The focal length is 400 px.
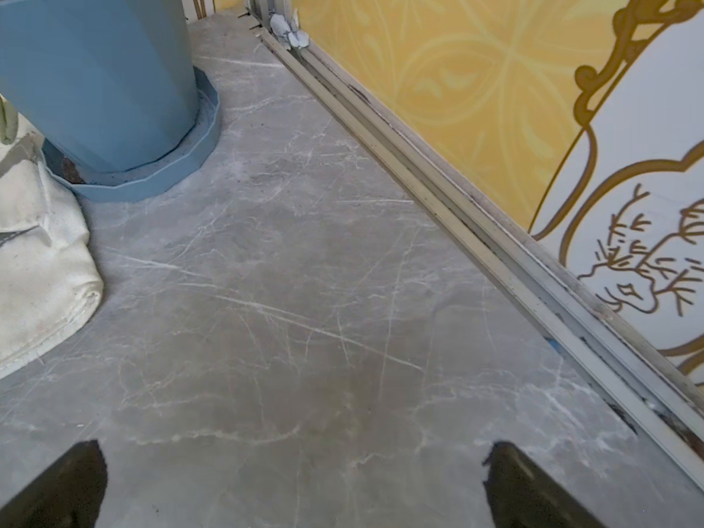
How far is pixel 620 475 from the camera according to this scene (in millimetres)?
200

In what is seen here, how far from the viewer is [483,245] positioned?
10.41 inches

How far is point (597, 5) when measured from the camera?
0.707 feet

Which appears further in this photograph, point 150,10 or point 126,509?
point 150,10

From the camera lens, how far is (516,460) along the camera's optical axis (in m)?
0.095

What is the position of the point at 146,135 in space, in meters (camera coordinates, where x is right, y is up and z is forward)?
(-0.137, 0.080, 0.243)

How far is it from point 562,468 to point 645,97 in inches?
6.74

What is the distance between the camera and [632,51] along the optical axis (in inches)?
8.46

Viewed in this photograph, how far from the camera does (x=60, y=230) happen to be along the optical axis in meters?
0.235

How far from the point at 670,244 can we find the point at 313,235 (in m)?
0.194

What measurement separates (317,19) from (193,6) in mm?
134

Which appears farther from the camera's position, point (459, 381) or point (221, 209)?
point (221, 209)

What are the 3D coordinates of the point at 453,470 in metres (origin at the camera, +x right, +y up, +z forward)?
(0.043, -0.085, 0.195)

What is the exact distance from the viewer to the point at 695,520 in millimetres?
194

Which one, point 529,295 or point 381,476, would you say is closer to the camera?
point 381,476

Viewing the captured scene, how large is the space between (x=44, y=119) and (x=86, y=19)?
0.072 m

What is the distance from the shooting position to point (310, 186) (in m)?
0.278

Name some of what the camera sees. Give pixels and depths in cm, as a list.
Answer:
- blue plant pot (86, 62): 18.8 cm
